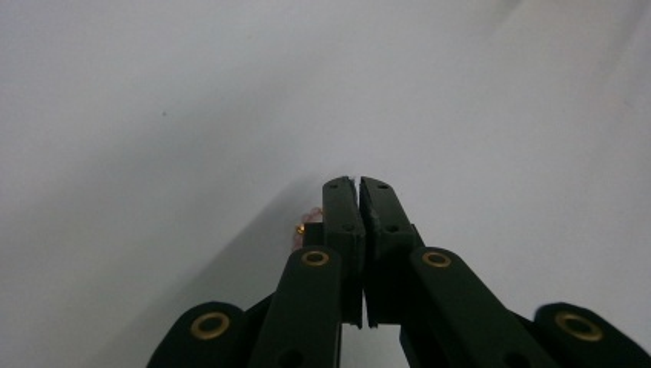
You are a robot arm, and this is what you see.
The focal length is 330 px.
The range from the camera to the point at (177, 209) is 12.3 cm.
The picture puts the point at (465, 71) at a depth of 16.9 cm.
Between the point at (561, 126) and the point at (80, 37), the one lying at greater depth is the point at (561, 126).
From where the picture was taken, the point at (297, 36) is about 15.7 cm away.
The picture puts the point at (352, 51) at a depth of 16.0 cm.
